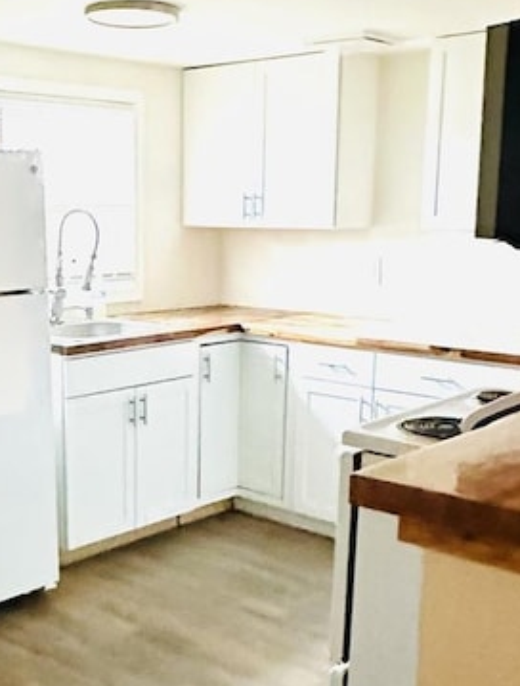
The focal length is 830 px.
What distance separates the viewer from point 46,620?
9.80ft

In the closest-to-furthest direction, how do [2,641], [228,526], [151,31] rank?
[2,641] → [151,31] → [228,526]

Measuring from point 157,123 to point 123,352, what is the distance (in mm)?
1512

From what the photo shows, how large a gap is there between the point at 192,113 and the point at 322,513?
2.17m

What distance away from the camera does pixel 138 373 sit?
11.4 feet

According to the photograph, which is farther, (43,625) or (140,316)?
(140,316)

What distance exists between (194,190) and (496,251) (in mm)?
1568

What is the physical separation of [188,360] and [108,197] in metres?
1.02

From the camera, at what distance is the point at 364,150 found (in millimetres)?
4087

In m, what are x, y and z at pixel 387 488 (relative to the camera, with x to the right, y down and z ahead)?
(0.12, 0.14, 0.85)

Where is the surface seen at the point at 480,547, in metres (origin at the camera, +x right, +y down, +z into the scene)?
(0.20, 0.19, 0.81)

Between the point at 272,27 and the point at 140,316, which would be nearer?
the point at 272,27

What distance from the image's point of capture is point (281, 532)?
3945 mm

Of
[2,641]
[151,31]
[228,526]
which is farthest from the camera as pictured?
[228,526]

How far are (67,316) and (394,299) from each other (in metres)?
1.61

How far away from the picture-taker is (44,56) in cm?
376

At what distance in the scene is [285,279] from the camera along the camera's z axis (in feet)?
15.0

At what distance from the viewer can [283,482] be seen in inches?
154

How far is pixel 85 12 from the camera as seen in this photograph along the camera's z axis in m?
3.00

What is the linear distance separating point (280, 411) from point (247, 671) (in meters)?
1.38

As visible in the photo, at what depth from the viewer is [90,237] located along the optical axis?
4.07 meters

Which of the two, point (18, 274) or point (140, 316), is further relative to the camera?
point (140, 316)

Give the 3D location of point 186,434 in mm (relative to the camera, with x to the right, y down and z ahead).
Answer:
(-343, 412, 3752)
